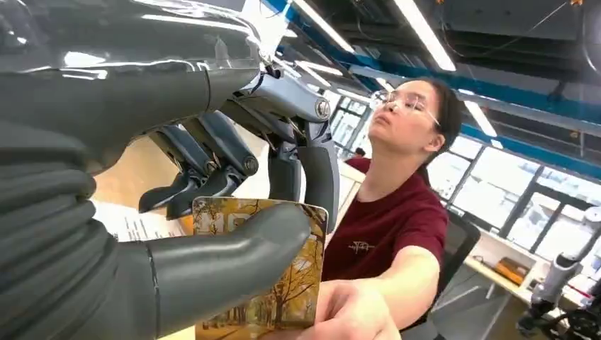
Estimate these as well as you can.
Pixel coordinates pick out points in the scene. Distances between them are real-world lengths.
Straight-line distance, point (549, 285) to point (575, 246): 0.23m.
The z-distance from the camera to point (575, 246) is 1.42m.
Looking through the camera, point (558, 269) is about 1.43m away.
